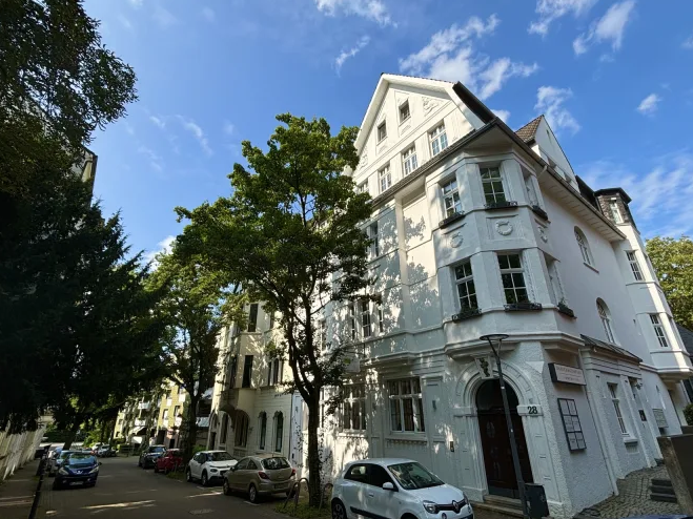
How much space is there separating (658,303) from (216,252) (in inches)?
887

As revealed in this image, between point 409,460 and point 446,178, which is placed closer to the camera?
point 409,460

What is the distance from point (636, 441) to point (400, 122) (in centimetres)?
1653

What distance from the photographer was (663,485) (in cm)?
1058

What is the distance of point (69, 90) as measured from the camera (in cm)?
632

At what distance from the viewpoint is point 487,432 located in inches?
461

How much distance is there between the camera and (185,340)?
2559 cm

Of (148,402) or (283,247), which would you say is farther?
(148,402)

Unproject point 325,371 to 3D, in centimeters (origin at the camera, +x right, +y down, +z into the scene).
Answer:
(-76, 394, 1290)

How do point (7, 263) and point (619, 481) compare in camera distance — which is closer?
point (7, 263)

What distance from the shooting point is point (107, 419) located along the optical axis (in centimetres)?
928

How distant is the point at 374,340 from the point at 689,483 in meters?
9.83

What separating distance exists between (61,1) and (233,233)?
725 centimetres

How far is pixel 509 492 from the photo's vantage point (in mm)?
10781

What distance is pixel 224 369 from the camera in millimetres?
25875

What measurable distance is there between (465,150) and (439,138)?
9.01 feet

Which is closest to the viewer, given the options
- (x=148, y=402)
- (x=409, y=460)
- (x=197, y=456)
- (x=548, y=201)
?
(x=409, y=460)

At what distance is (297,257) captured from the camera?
1205cm

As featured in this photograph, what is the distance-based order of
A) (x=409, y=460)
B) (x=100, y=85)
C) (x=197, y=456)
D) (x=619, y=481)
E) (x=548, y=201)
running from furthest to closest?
(x=197, y=456) → (x=548, y=201) → (x=619, y=481) → (x=409, y=460) → (x=100, y=85)

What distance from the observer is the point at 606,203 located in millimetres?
23275

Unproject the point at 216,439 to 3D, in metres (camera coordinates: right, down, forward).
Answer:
(-9.61, 13.27, 26.51)

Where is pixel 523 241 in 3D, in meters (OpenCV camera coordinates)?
(5.86, -0.58, 12.72)

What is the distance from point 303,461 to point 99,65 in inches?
680
